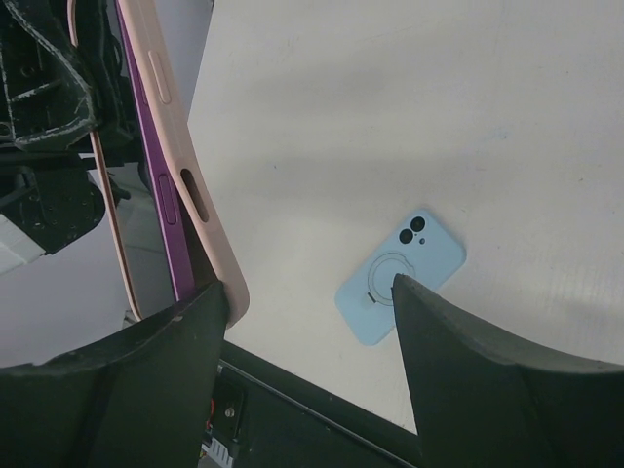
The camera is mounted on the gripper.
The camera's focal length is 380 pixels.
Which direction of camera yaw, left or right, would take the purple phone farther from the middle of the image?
Right
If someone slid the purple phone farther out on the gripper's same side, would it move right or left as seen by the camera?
Left
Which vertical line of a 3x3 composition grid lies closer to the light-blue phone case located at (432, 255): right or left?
Right
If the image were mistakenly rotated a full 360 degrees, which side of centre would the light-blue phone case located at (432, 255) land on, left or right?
Right
